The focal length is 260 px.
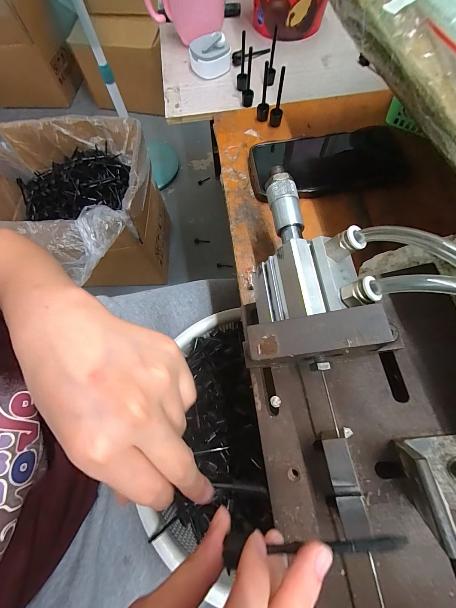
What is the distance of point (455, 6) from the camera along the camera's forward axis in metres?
0.148

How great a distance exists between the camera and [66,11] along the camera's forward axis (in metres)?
1.113

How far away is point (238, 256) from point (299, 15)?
1.247 feet

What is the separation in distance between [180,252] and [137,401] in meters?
1.004

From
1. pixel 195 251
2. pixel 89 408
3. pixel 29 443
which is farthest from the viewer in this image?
pixel 195 251

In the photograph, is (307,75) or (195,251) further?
(195,251)

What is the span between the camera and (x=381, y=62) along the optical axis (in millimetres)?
174

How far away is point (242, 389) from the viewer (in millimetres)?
357

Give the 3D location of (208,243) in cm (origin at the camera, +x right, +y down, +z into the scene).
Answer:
(-8.4, -25.4, 106.9)

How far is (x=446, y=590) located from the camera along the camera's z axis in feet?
0.511

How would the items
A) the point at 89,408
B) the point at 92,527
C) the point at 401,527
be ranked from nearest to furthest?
the point at 89,408 < the point at 401,527 < the point at 92,527

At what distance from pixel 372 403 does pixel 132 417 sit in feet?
0.507

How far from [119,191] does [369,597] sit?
34.35 inches

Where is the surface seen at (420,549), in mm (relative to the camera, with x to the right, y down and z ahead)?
(107, 136, 162)

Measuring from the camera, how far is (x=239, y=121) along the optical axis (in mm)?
326

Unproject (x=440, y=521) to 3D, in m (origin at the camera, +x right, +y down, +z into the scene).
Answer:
(0.092, 0.093, 0.125)

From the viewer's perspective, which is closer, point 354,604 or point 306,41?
point 354,604

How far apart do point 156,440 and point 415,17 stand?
0.297m

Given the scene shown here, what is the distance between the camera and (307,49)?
373 mm

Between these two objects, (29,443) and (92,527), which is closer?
(29,443)

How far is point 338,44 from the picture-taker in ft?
1.178

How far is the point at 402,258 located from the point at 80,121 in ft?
2.900

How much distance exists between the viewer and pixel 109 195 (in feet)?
2.471
